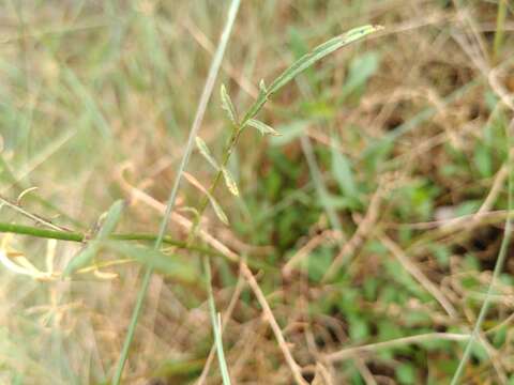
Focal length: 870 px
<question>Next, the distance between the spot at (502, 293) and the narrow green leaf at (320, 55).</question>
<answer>~6.0 inches</answer>
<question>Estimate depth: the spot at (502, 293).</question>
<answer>~13.5 inches</answer>
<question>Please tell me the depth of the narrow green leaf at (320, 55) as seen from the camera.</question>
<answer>~9.2 inches</answer>
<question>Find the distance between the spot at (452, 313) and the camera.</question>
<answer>~13.6 inches</answer>
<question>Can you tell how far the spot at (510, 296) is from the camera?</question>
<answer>~13.3 inches</answer>
